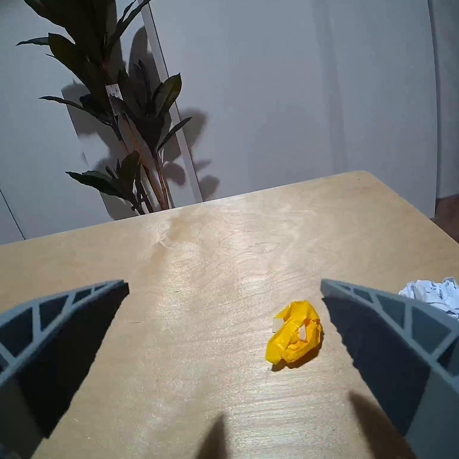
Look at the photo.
What would you say the width of the yellow wad is in inches?
1.8 inches.
How far into the scene is the white paper ball, counting from the camera in inches?
7.3 inches.
